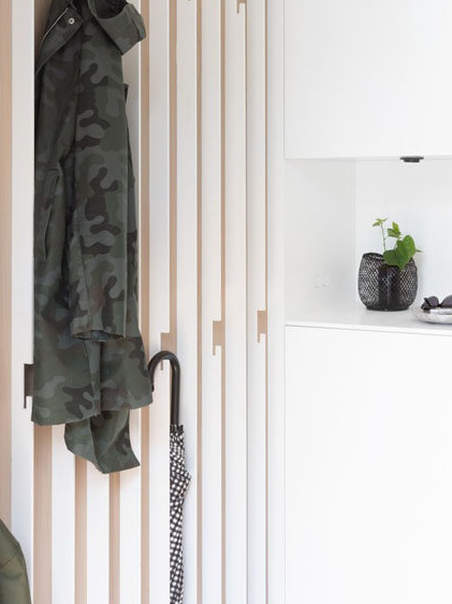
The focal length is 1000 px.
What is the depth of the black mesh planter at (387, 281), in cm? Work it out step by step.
Edges: (357, 281), (418, 281)
Physical size ≈ 18.2 cm
Apparent size = 418 − 357 = 61 px
Depth = focal length × physical size ÷ apparent size = 1000 × 18.2 ÷ 61 = 298.4 cm
